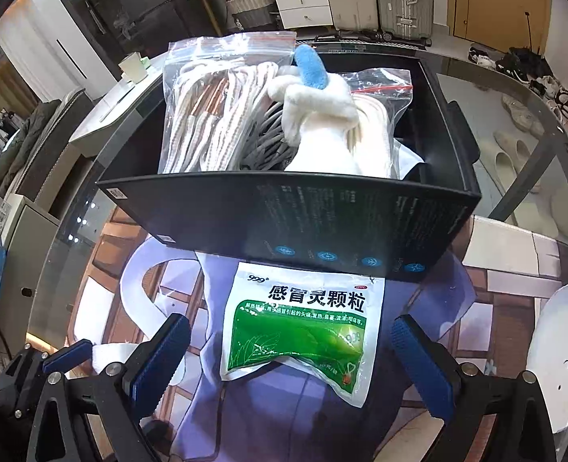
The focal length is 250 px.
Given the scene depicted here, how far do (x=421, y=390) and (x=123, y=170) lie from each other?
187mm

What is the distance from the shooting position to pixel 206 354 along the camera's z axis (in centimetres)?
12.9

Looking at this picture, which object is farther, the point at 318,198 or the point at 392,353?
the point at 392,353

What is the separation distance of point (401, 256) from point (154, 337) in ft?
0.36

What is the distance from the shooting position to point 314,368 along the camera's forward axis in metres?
0.10

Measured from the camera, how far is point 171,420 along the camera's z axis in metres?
0.11

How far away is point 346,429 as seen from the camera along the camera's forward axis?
93mm

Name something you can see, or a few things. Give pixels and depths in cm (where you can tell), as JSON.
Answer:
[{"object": "green-and-white sachet", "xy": [304, 328], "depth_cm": 11.2}, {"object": "white plate", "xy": [557, 352]}, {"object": "black box", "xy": [300, 223], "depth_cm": 9.7}]

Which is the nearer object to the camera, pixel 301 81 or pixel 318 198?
pixel 318 198

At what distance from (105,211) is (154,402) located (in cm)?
25.8

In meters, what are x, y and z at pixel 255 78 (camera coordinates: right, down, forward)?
(-0.015, -0.078, 0.109)

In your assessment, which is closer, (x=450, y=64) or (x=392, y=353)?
(x=392, y=353)

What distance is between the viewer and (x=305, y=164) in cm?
10.4

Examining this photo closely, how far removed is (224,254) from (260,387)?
0.08 m

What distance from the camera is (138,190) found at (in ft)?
0.34

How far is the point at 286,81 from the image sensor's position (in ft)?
0.35

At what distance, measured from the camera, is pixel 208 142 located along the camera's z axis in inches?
4.79

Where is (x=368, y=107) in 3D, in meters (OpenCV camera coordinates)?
(0.043, -0.066, 0.113)
